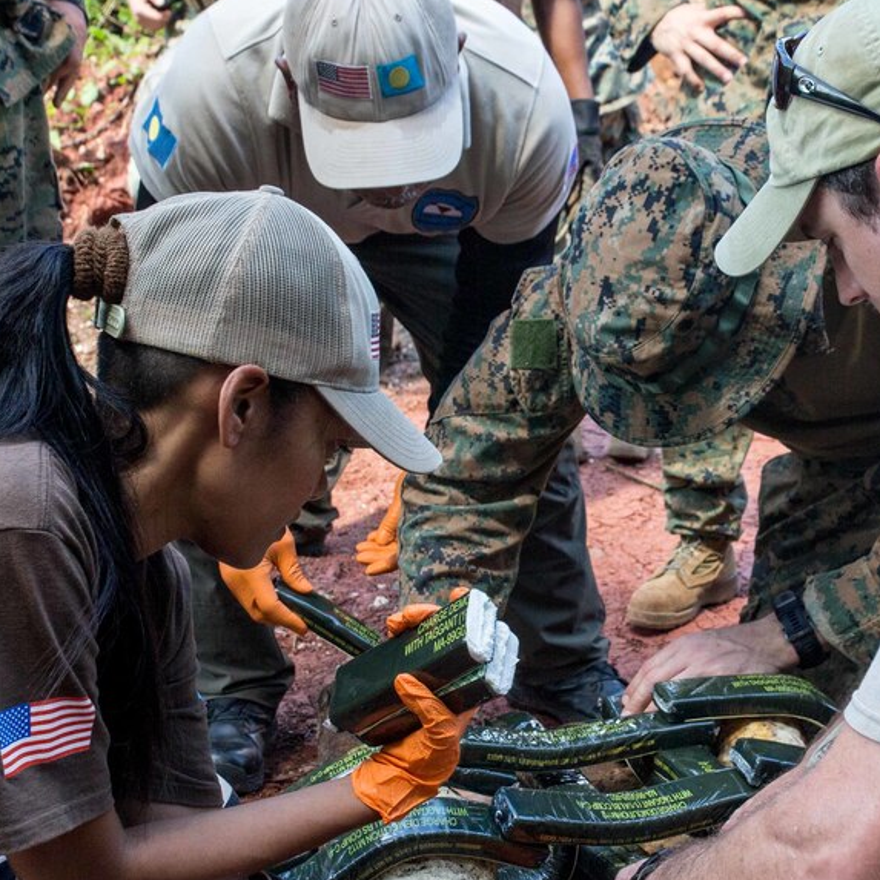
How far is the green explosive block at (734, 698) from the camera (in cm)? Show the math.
Edges: (652, 696), (834, 705)
Physical size ≈ 39.5 cm
Size in the image = √((834 − 652)² + (705 − 696)²) = 182 px
Focal length ≈ 1380 px
Depth = focal length × physical size / size in the image = 1380 × 39.5 / 182 = 299.5 cm
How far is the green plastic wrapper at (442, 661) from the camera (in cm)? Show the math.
Edges: (332, 725), (509, 628)
Physical size ≈ 33.7 cm
Size in the image = √((509 − 332)² + (725 − 628)²) = 202 px
Depth = focal length × physical size / size in the image = 1380 × 33.7 / 202 = 230.2 cm
